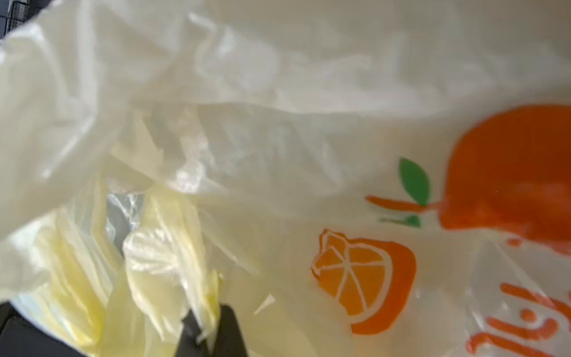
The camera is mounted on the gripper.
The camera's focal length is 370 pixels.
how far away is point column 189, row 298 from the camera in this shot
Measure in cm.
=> 9.1 centimeters
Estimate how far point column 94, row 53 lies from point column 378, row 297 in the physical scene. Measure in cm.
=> 17.1 centimeters
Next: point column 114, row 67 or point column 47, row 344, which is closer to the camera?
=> Point column 114, row 67
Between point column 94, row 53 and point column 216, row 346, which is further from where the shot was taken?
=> Point column 216, row 346
